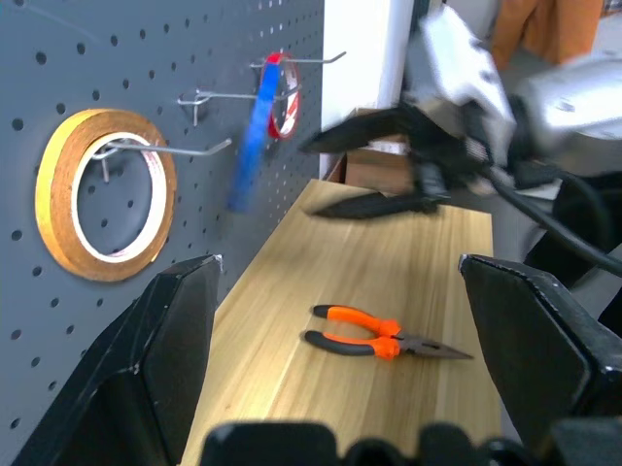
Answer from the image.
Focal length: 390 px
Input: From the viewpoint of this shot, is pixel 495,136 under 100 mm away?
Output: No
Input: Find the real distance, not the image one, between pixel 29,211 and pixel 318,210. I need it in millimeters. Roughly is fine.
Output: Around 157 mm.
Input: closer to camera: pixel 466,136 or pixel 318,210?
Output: The closer one is pixel 466,136.
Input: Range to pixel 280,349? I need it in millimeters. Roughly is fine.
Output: About 377 mm from the camera.
